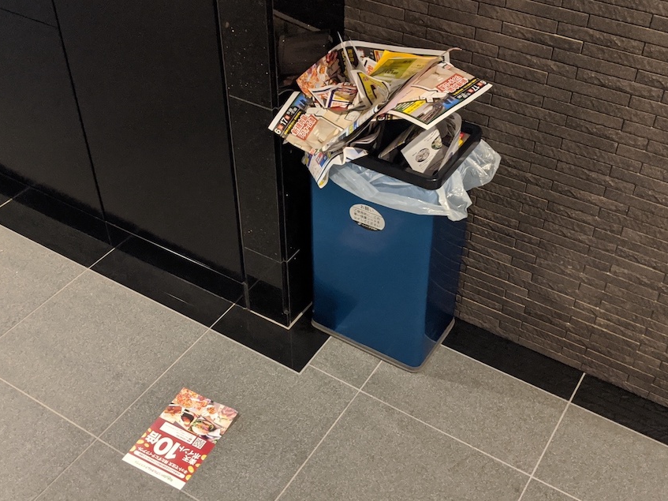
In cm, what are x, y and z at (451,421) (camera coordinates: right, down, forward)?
(30, 44, 205)

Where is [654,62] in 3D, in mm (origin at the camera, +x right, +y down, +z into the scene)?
(654, -383, 1615)

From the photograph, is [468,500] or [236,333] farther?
[236,333]

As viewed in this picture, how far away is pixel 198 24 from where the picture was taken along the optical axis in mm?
1841

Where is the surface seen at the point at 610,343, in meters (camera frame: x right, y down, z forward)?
(0.73, 0.25, 2.09)

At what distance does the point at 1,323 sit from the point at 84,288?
253 mm

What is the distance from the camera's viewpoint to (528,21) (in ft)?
5.64

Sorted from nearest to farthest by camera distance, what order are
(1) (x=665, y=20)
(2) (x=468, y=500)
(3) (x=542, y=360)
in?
(1) (x=665, y=20), (2) (x=468, y=500), (3) (x=542, y=360)

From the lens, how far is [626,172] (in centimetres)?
179

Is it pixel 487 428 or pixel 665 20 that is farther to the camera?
pixel 487 428

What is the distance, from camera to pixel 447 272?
2.10m

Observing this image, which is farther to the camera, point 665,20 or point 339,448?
point 339,448

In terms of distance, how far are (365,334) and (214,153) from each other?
2.11 ft

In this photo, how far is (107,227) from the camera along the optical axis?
253 centimetres

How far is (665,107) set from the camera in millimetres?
1655

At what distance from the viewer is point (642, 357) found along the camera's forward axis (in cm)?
205

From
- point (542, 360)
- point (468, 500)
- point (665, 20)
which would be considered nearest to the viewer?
point (665, 20)

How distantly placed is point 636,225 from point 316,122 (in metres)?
0.78

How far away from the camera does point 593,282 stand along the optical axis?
2000 mm

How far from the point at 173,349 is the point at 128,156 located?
562 mm

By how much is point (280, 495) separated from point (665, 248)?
1.07 meters

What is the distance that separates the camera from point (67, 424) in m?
2.05

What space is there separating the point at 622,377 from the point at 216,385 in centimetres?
109
